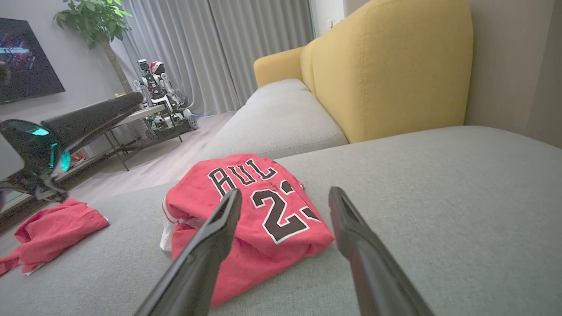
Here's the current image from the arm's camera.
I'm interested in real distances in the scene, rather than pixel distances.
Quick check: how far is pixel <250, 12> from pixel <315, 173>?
Approx. 315.0 cm.
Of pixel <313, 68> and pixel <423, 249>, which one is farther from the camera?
Pixel <313, 68>.
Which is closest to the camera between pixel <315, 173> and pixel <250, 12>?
Pixel <315, 173>.
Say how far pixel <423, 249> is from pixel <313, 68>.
Approx. 136.9 cm.
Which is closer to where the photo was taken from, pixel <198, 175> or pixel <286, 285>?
Pixel <286, 285>.
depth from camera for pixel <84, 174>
Approx. 210.6 cm.
